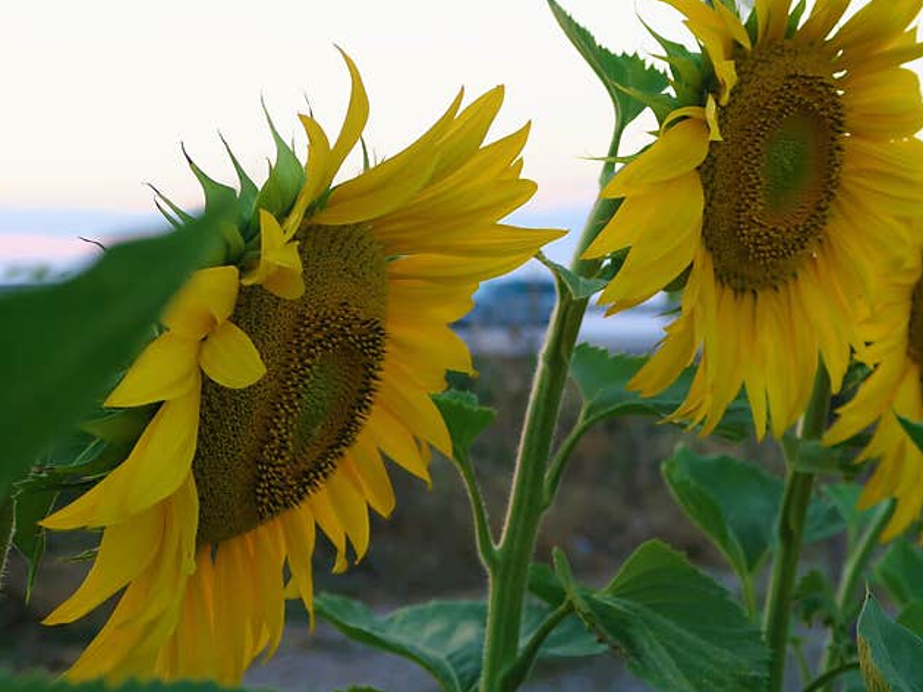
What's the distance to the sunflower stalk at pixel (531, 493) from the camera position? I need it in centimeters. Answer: 83.8 centimeters
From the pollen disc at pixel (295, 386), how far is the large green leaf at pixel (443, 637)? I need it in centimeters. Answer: 23.3 centimeters
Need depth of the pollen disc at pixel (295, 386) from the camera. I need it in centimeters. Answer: 77.0 centimeters
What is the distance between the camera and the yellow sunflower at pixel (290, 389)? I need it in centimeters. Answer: 77.0 centimeters
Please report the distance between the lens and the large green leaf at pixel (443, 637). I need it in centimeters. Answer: 96.8 centimeters
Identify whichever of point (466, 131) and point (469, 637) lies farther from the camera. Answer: point (469, 637)
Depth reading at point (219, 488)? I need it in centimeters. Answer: 75.6 centimeters
